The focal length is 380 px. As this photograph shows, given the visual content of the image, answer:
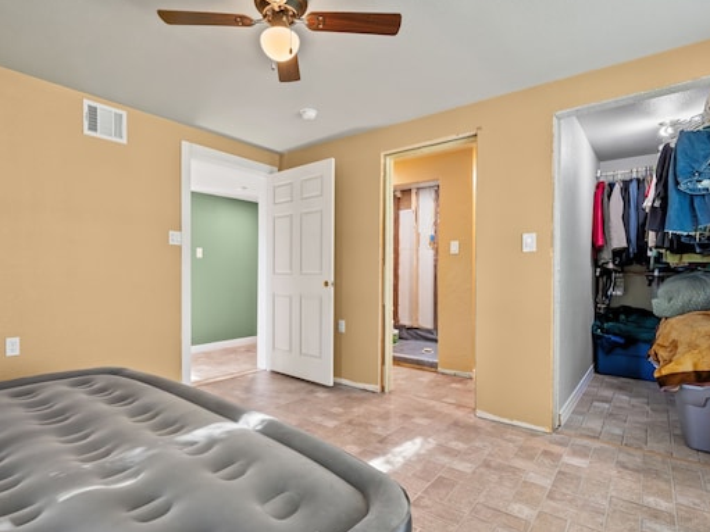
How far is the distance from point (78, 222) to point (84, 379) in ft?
4.88

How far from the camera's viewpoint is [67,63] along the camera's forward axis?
7.21 feet

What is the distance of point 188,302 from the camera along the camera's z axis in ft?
10.5

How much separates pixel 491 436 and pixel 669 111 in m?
2.84

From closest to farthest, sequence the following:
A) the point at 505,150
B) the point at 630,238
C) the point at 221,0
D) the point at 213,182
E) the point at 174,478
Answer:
the point at 174,478
the point at 221,0
the point at 505,150
the point at 630,238
the point at 213,182

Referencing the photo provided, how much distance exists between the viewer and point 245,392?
10.7 ft

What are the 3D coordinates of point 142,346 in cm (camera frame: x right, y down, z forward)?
(-171, 65, 287)

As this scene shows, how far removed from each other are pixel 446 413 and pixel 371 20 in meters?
2.57

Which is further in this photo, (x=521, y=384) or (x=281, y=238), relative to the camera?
(x=281, y=238)

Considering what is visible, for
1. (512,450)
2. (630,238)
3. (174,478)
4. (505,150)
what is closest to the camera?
(174,478)

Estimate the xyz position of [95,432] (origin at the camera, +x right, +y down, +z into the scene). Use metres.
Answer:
(-0.78, 0.50, 1.06)

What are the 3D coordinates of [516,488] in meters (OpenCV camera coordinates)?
(0.78, 1.09, 1.90)

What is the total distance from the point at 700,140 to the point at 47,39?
12.2ft

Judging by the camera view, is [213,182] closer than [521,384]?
No

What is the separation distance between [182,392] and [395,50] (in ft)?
6.82

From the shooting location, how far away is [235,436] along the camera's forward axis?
3.42 ft

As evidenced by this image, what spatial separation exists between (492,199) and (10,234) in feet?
10.7

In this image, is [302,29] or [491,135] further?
[491,135]

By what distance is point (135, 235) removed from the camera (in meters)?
2.86

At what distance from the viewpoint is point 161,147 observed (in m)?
3.04

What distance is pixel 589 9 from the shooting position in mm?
1930

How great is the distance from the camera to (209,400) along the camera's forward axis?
136cm

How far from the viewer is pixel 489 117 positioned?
2.88 metres
